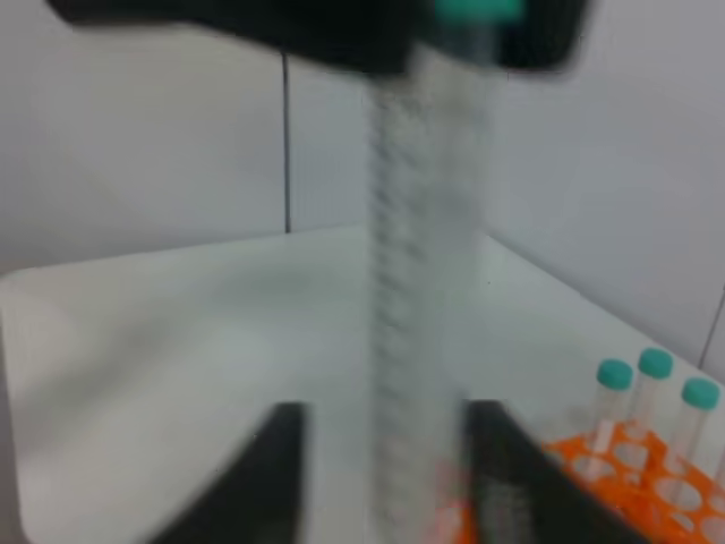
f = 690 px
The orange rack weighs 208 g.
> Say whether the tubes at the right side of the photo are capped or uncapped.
capped
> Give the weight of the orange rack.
208 g
> Between the surface at (x=186, y=224) and the rack located at (x=680, y=499), how far is it? (in inches)
23.9
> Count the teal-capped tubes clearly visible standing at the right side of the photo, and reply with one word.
three
> Find the depth of the rack located at (x=680, y=499). (in inches)
17.4
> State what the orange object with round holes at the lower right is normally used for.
holding tubes upright
